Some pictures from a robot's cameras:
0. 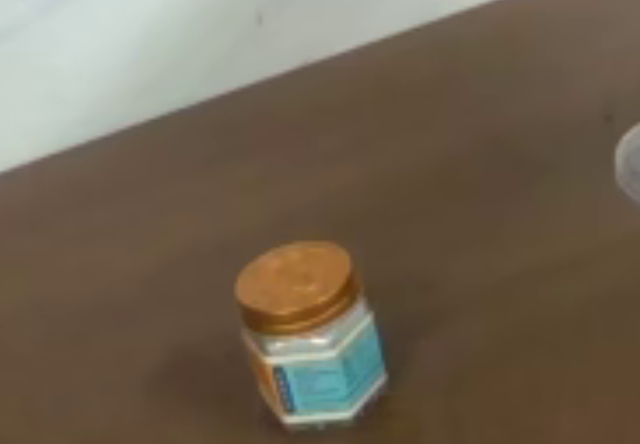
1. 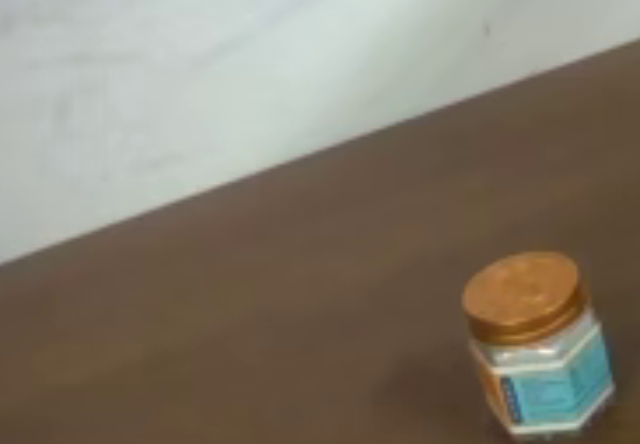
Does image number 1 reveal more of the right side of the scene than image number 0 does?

No

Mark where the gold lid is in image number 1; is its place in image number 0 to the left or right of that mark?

Left

